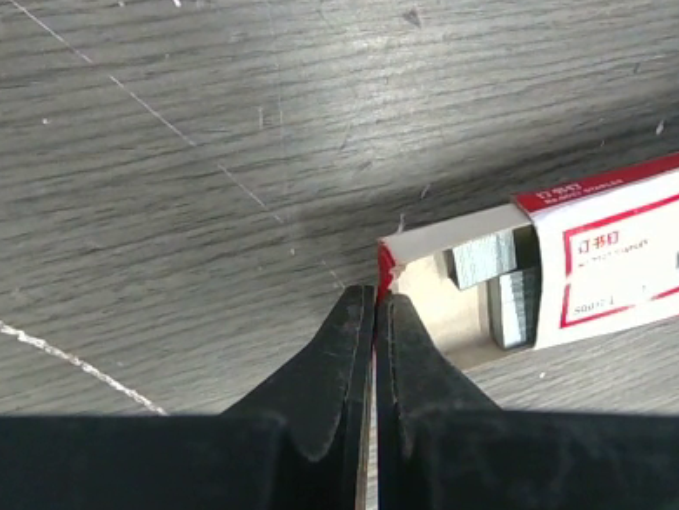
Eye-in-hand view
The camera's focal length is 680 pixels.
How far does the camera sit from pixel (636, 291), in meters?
0.160 m

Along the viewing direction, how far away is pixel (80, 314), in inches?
5.8 in

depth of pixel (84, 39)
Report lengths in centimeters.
12.4 cm

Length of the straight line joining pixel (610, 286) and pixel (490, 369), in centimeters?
4.9 cm

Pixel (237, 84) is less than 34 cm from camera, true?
yes

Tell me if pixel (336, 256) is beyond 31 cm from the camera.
no

